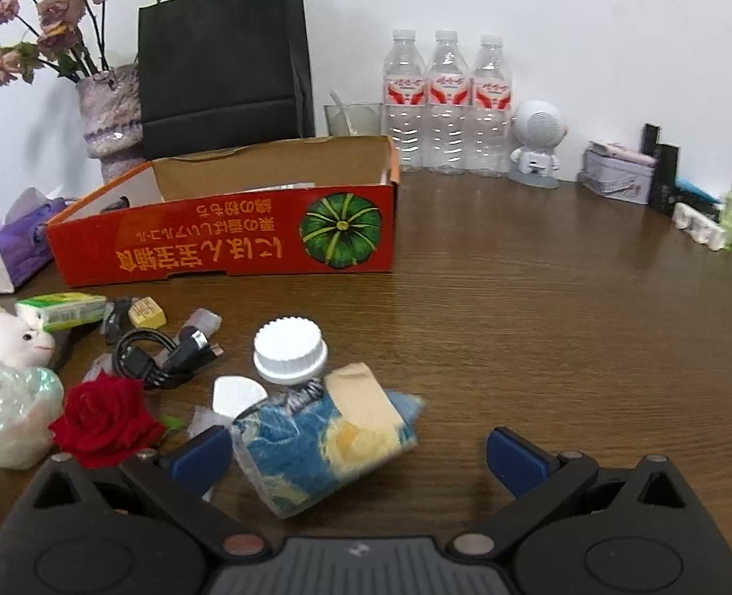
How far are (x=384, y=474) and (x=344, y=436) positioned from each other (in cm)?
3.3

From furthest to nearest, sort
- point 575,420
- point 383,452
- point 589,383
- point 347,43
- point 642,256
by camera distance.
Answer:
1. point 347,43
2. point 642,256
3. point 589,383
4. point 575,420
5. point 383,452

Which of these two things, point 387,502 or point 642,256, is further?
point 642,256

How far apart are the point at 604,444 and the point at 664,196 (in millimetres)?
530

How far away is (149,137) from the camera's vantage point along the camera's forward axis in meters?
0.507

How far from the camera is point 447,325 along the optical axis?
244 millimetres

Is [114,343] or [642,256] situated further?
[642,256]

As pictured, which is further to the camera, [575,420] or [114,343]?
[114,343]

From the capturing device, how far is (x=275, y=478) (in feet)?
0.411

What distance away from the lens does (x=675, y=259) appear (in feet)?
1.110

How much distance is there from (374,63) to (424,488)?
59.7 centimetres

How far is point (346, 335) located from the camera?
0.238 m

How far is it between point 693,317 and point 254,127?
0.560m

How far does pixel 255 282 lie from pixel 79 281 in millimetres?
198

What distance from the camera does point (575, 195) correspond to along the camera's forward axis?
0.516 metres

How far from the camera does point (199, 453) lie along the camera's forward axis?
0.099 metres

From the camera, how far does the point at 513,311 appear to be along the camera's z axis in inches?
10.04

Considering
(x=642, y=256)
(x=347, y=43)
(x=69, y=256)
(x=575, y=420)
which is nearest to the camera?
(x=575, y=420)

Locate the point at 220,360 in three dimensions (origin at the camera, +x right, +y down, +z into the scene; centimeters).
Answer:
(-8.6, 3.7, 22.0)

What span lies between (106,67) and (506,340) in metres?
0.680

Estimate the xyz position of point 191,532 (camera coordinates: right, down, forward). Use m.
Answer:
(-0.030, 0.039, 0.053)

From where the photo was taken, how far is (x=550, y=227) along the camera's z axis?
392mm

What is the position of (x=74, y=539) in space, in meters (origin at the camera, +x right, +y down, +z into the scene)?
(-0.049, 0.039, 0.042)
